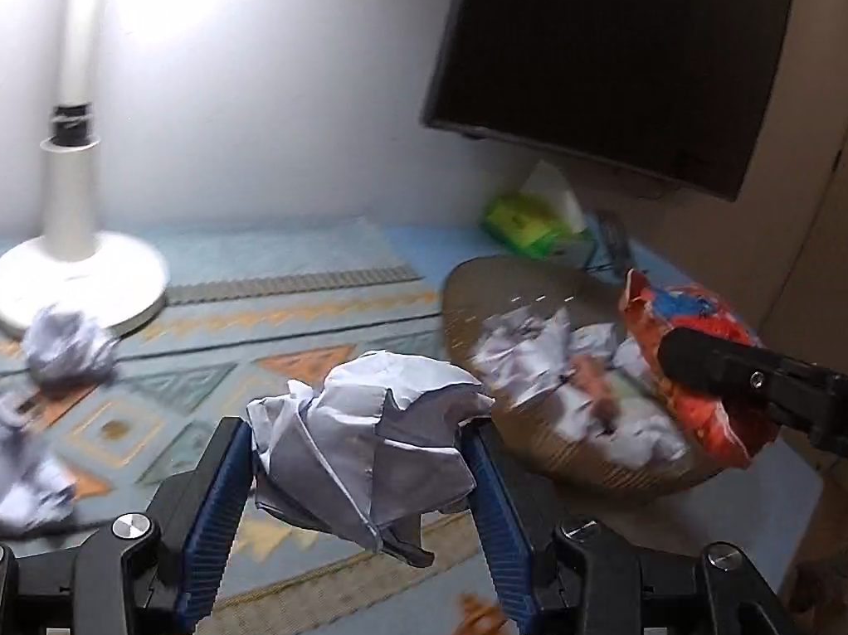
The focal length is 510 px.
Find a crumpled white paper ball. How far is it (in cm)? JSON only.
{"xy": [367, 450], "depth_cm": 10.3}
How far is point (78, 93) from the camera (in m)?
0.327
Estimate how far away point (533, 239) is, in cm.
63.0
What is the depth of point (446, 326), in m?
0.329
